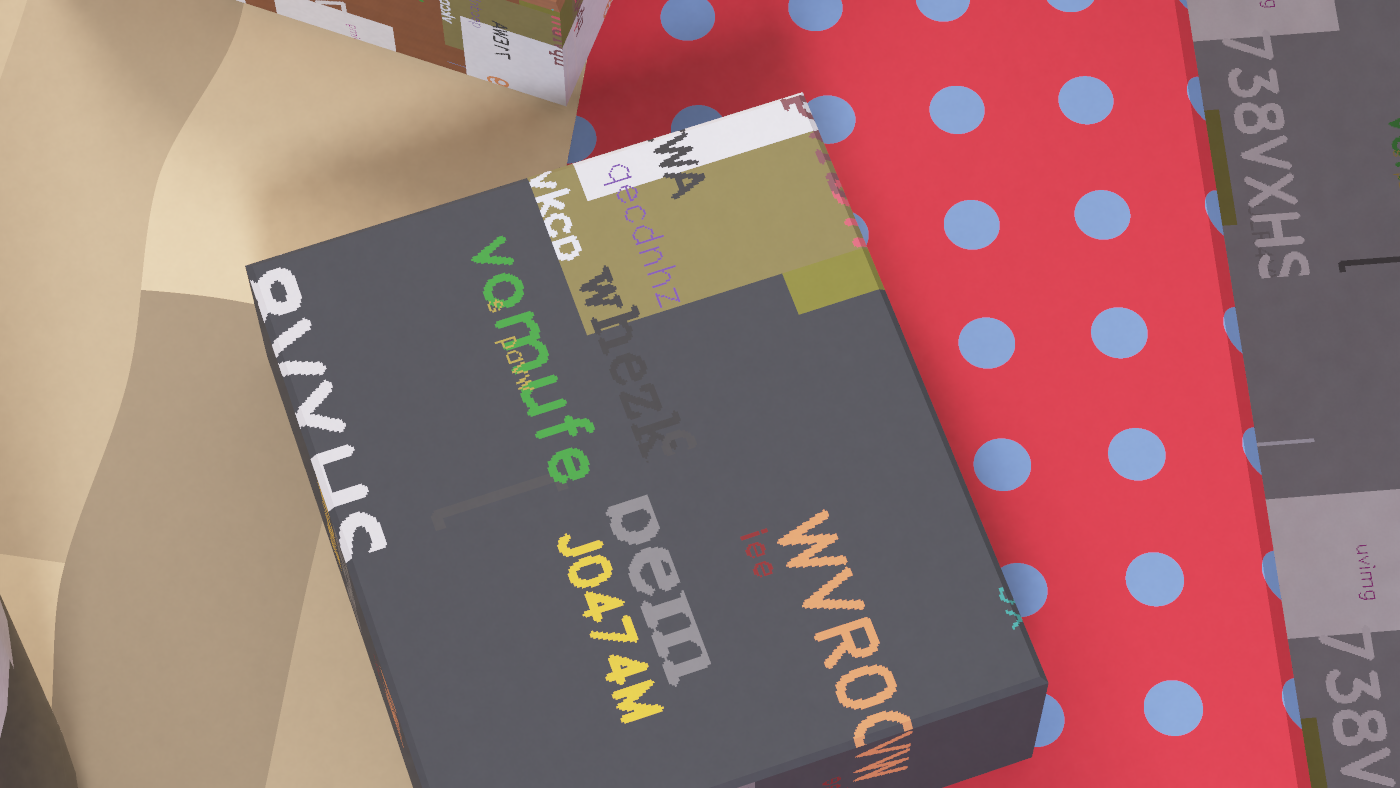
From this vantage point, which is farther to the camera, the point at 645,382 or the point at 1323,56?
the point at 1323,56

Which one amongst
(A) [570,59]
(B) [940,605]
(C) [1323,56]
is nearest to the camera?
(B) [940,605]

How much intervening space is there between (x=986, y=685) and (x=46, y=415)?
0.127m

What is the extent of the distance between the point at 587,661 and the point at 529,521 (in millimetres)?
19

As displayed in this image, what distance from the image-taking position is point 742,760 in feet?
1.435

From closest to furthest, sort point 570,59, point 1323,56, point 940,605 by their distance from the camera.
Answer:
point 940,605 < point 570,59 < point 1323,56

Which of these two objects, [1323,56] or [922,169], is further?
[1323,56]

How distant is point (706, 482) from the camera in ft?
1.482

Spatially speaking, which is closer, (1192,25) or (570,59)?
(570,59)

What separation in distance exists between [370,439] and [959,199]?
9.0cm

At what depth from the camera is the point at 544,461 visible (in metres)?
0.453

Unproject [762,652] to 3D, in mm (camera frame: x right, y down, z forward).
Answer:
(7, 30, 443)

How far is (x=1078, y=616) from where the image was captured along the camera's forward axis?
474mm

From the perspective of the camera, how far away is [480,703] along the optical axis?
17.33 inches

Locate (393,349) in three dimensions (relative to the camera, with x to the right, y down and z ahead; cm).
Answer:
(-3.6, -0.5, 45.9)

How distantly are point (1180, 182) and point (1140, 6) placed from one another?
2.7 centimetres

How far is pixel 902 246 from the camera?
0.495 m

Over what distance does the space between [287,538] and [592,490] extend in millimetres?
47

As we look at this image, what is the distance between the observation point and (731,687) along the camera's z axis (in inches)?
17.36

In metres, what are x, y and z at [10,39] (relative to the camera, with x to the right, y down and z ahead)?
(-0.091, -0.047, 0.508)

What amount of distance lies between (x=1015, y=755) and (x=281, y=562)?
0.306 ft

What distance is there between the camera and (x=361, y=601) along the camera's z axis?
446mm

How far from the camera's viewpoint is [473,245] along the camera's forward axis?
465 millimetres
